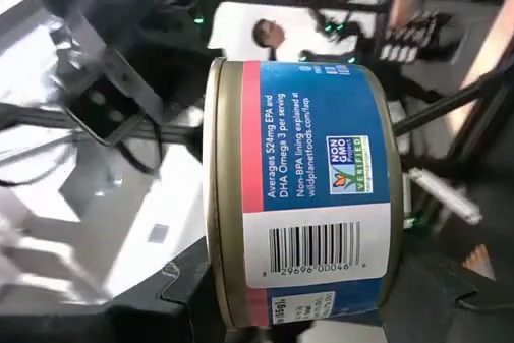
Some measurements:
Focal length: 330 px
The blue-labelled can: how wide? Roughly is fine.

About 47 millimeters, judging by the image.

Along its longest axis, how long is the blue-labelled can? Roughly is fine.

I make the blue-labelled can about 70 millimeters.

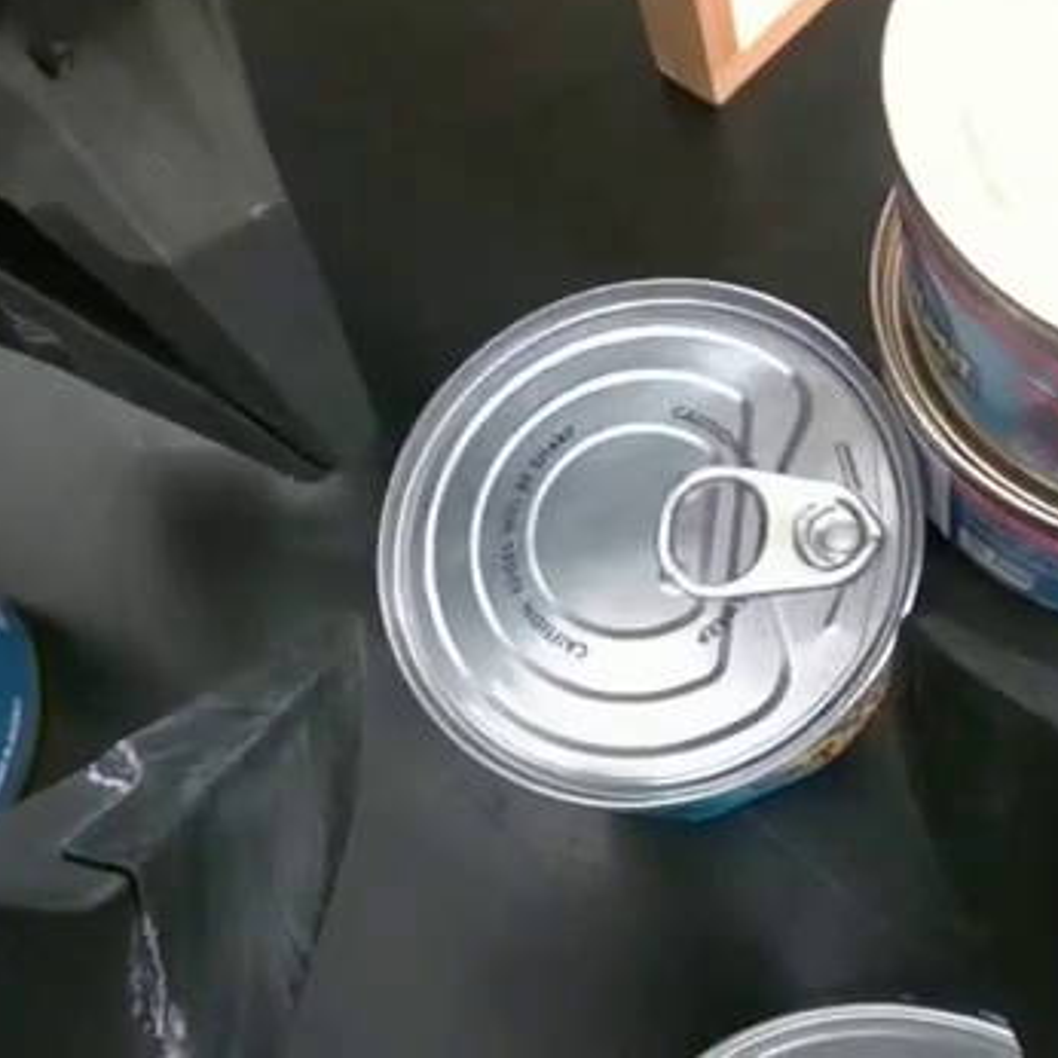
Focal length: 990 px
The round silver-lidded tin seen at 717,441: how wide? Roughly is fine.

About 77 millimeters, judging by the image.

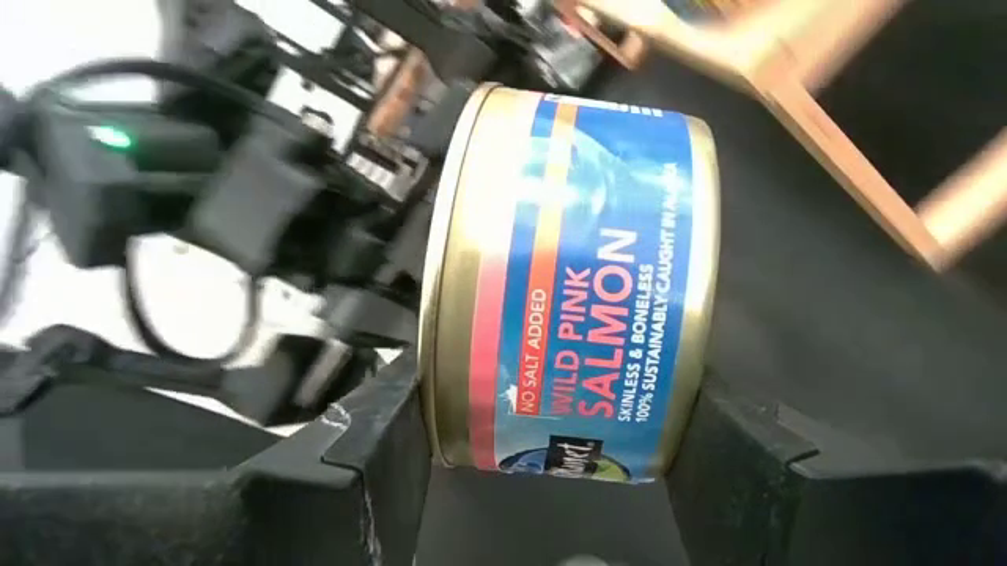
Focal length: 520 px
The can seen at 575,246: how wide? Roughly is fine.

About 44 millimeters, judging by the image.

